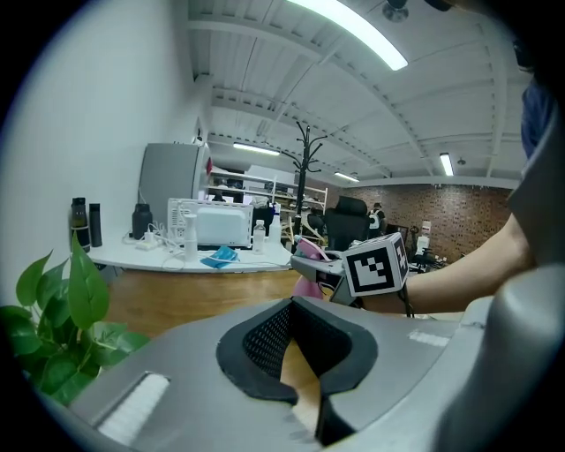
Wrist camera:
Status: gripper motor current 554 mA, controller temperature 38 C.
For this image, determine the depth of the bottle near column 306, row 284. (Unit: cm) Return JSON. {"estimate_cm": 23.0}
For pixel column 224, row 241 and pixel column 184, row 192, which is farther from the camera? Return JSON. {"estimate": "pixel column 184, row 192"}
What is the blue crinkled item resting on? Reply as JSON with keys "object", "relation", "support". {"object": "blue crinkled item", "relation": "on", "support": "white table"}
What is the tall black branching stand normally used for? It is normally used for hanging coats and hats.
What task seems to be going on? A person seems to be using a gripper with a marker cube to handle a pink object.
Depth estimate for pixel column 200, row 196, please. (Unit: cm) Return JSON. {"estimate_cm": 106.2}
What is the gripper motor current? 554 mA
